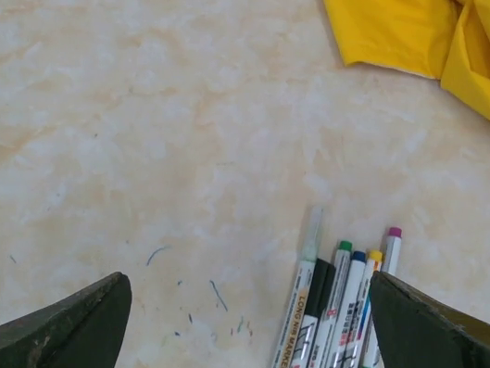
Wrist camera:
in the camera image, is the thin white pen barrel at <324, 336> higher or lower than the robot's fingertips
lower
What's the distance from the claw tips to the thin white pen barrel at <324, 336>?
0.140 meters
